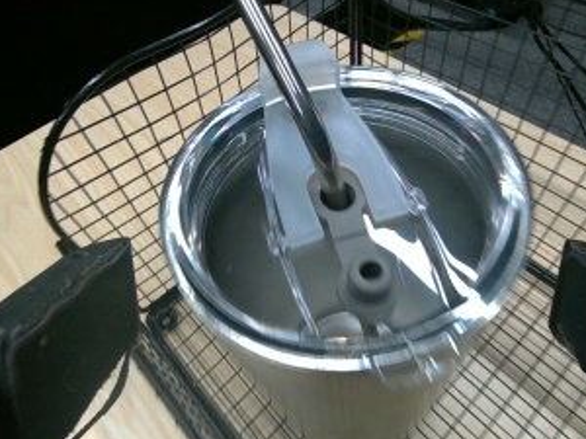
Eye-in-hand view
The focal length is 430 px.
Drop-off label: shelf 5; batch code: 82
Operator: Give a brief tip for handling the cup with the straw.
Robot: Keep it upright
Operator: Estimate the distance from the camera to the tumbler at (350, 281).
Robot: 9.2 cm
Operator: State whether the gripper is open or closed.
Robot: The gripper is open, with its fingers wide apart.
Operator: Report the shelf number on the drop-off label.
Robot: The drop-off label says shelf 5.
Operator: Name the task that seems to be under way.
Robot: Moving a tumbler into or out of a wire basket
